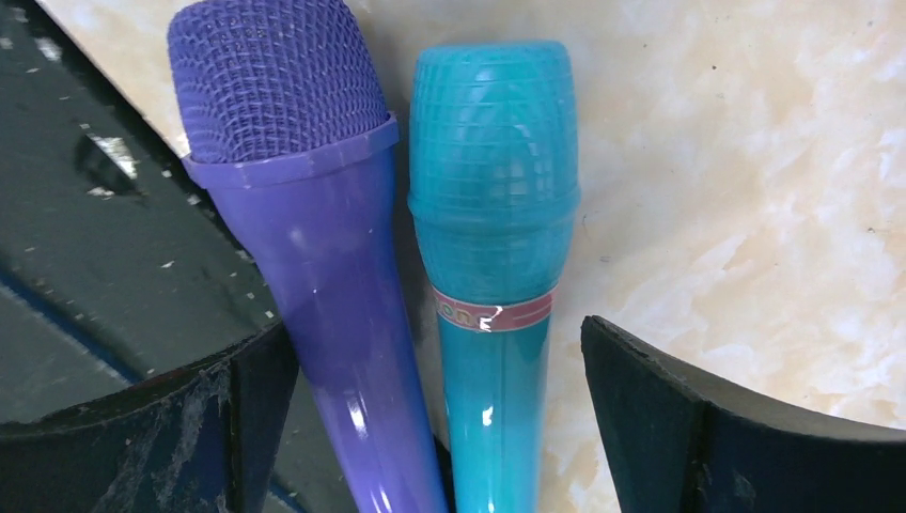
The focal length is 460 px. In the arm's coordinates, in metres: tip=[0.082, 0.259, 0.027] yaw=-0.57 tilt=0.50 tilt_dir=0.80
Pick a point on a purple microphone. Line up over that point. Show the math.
Purple microphone: at (287, 120)
Spot straight below the gripper: (441, 323)
Gap right in the image ≈ -0.033 m
Gap up in the image ≈ 0.065 m
Image right, in the arm's axes = (cos(yaw), sin(yaw)) = (cos(-0.57), sin(-0.57)) = (0.842, -0.540)
Image up, in the arm's axes = (-sin(yaw), cos(yaw)) = (0.540, 0.842)
Move = gap right × image right + gap up × image up = -0.033 × (0.842, -0.540) + 0.065 × (0.540, 0.842) = (0.007, 0.073) m
New position = tip + move = (0.082, 0.259) + (0.007, 0.073) = (0.089, 0.332) m
Distance to move = √(0.007² + 0.073²) = 0.073 m
Lined up already (within 0.02 m)? 0.073 ≥ 0.02, so no
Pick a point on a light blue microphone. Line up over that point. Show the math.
Light blue microphone: at (491, 144)
Spot straight below the gripper: (441, 323)
Gap right in the image ≈ 0.008 m
Gap up in the image ≈ 0.060 m
Image right, in the arm's axes = (cos(yaw), sin(yaw)) = (cos(-0.57), sin(-0.57)) = (0.842, -0.540)
Image up, in the arm's axes = (-sin(yaw), cos(yaw)) = (0.540, 0.842)
Move = gap right × image right + gap up × image up = 0.008 × (0.842, -0.540) + 0.060 × (0.540, 0.842) = (0.039, 0.046) m
New position = tip + move = (0.082, 0.259) + (0.039, 0.046) = (0.121, 0.305) m
Distance to move = √(0.039² + 0.046²) = 0.060 m
Lined up already (within 0.02 m)? 0.060 ≥ 0.02, so no
